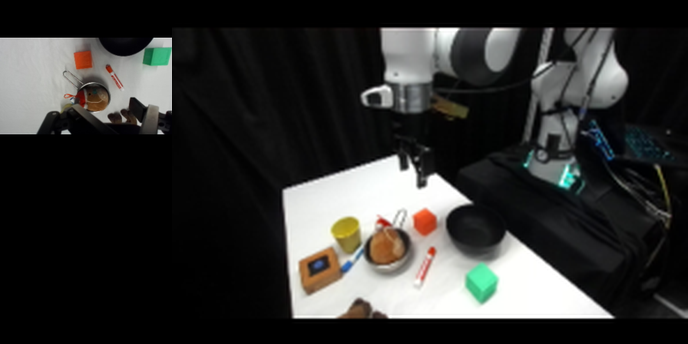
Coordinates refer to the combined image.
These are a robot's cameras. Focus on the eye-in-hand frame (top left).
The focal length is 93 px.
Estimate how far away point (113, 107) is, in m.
0.423
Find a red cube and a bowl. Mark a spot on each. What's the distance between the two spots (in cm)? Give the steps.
Red cube: at (83, 60), depth ≈ 30.9 cm
Bowl: at (124, 45), depth ≈ 32.4 cm
Difference across the image ≈ 15.5 cm
Depth difference = 32.4 − 30.9 = 1.5 cm
Straight-line distance = √(difference across the image² + depth difference²) = √(15.5² + 1.5²) = 15.6 cm
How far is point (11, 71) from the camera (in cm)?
37.5
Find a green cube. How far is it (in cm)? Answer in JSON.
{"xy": [156, 56], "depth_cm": 28.7}
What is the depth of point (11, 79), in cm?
38.6
